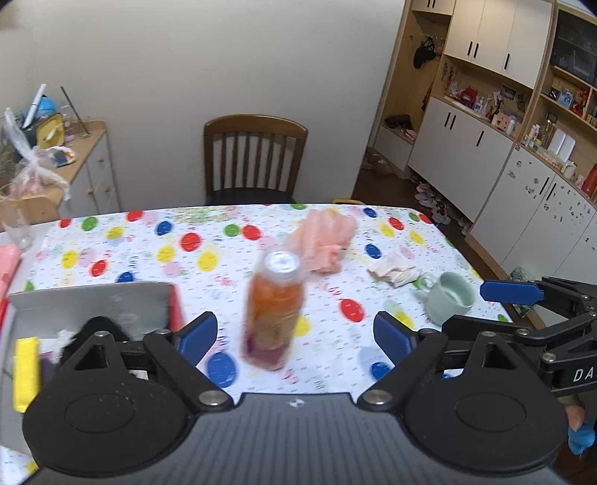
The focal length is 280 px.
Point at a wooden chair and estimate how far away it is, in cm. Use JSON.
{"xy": [255, 156], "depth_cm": 121.4}
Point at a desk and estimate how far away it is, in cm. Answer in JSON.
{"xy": [112, 239], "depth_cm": 47.4}
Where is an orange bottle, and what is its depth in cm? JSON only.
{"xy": [271, 313], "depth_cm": 27.3}
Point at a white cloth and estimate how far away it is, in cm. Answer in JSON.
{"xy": [393, 269], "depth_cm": 51.7}
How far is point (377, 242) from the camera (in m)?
0.608
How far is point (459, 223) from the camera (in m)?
2.167
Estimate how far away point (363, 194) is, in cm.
232.0
